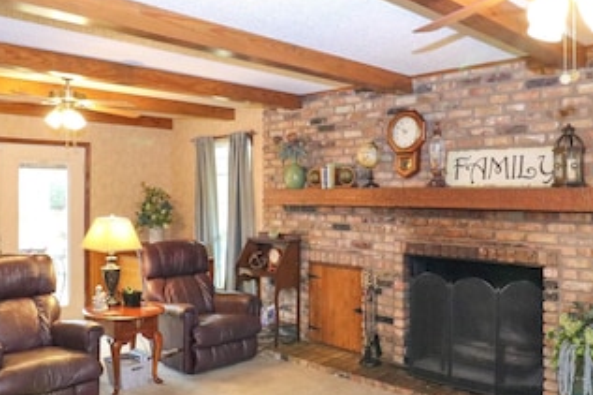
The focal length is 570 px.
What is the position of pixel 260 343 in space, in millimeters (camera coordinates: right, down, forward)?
(-347, 1410, 5492)

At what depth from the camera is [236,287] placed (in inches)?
242

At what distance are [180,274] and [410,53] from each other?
2.85 m

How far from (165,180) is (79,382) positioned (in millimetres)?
3915

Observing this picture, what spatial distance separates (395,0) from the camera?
8.91 feet

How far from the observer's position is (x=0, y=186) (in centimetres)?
599

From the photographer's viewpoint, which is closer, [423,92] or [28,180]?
[423,92]

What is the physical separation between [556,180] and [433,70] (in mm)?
1308

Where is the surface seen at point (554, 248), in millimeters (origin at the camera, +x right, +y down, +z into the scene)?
(1775, 347, 3922)

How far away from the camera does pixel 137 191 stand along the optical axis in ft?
23.5

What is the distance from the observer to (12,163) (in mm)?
6087

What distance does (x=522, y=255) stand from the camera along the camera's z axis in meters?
4.04

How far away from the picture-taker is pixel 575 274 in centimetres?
383

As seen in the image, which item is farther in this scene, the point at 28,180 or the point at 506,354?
the point at 28,180

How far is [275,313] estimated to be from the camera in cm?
525

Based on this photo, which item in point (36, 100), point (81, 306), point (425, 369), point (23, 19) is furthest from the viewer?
point (81, 306)

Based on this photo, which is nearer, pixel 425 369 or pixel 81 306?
pixel 425 369

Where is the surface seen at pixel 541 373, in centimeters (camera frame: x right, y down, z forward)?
(171, 123, 399)

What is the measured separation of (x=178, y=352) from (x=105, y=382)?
0.62m

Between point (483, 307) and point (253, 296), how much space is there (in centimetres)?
207

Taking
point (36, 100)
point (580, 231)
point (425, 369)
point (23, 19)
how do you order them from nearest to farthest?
point (23, 19), point (580, 231), point (425, 369), point (36, 100)

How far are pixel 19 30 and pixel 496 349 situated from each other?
150 inches

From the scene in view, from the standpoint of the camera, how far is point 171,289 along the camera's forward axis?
5093 millimetres
